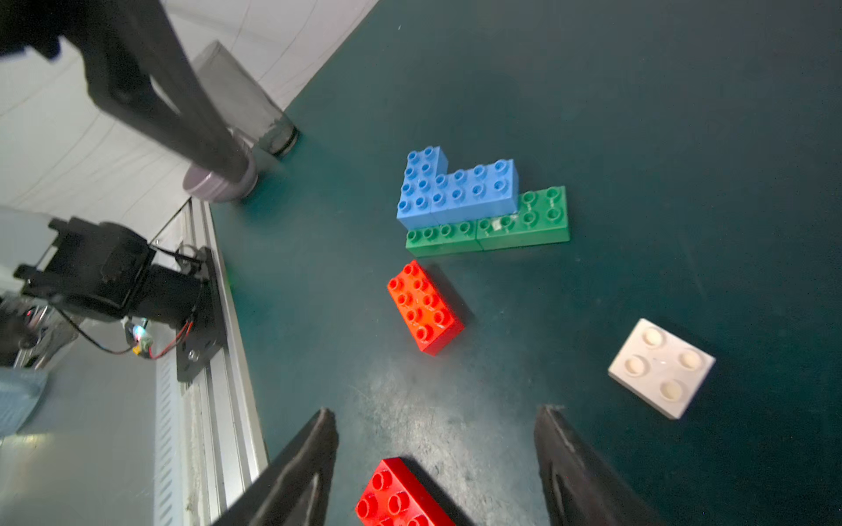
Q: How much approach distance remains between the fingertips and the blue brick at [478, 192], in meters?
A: 0.157 meters
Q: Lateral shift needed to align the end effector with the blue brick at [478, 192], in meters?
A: Right 0.036 meters
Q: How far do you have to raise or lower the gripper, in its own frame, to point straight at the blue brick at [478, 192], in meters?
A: Up 0.032 meters
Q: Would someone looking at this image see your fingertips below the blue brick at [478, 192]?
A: Yes
